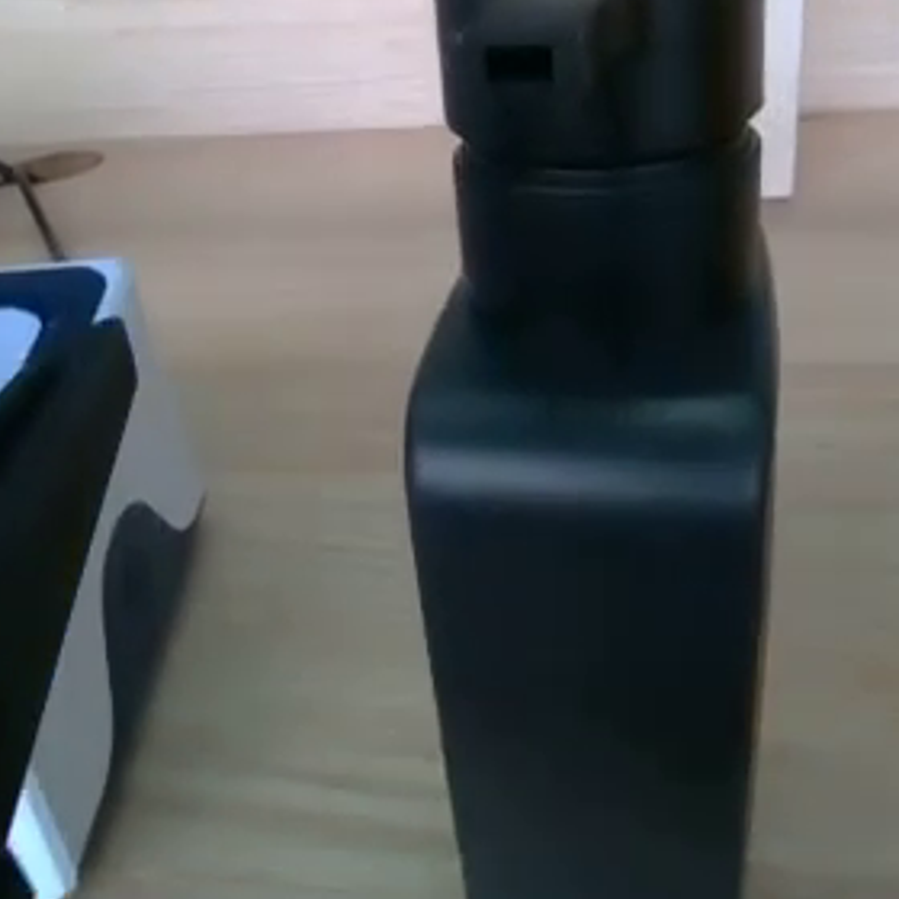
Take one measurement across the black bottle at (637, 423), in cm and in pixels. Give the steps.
True size ≈ 3.4 cm
Edges: (406, 423), (775, 423)
Size in the image = 775 - 406 = 369 px
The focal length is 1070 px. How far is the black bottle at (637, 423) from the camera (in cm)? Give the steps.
Depth = focal length · true size / size in the image = 1070 · 3.4 / 369 = 9.9 cm
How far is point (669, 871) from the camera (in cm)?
12.2
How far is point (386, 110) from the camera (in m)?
0.519
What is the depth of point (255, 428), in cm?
29.8
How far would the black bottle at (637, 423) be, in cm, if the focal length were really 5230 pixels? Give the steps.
Depth = focal length · true size / size in the image = 5230 · 3.4 / 369 = 48.2 cm
